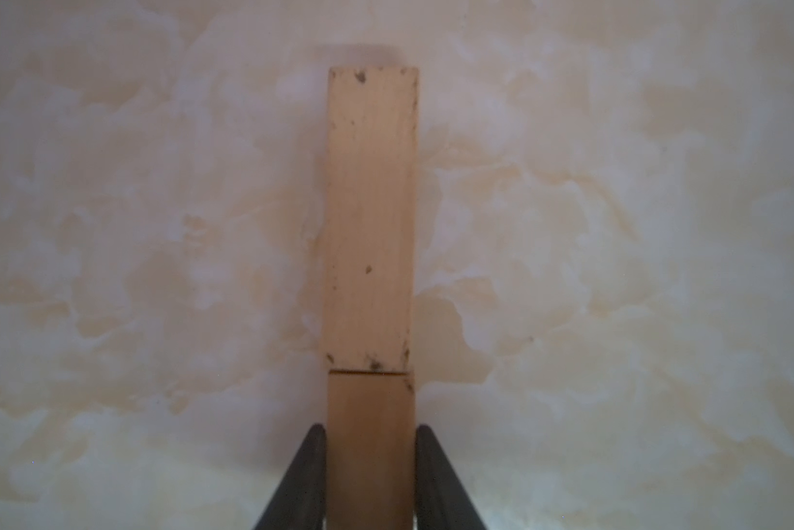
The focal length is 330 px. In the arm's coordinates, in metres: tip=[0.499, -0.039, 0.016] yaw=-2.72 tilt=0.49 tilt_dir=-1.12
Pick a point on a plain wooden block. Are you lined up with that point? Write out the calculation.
Plain wooden block: at (371, 446)
Spot straight below the gripper: (371, 440)
Offset right in the picture ≈ 0.001 m
Offset up in the picture ≈ 0.006 m
Picture right, in the arm's axes = (cos(yaw), sin(yaw)) = (cos(-2.72), sin(-2.72)) = (-0.912, -0.409)
Picture up, in the arm's axes = (-sin(yaw), cos(yaw)) = (0.409, -0.912)
Move = offset right × picture right + offset up × picture up = 0.001 × (-0.912, -0.409) + 0.006 × (0.409, -0.912) = (0.002, -0.006) m
Goal = tip + move = (0.499, -0.039) + (0.002, -0.006) = (0.501, -0.045) m
Distance to move = √(0.002² + (-0.006)²) = 0.006 m
Lined up (within 0.02 m)? 0.006 < 0.02, so yes
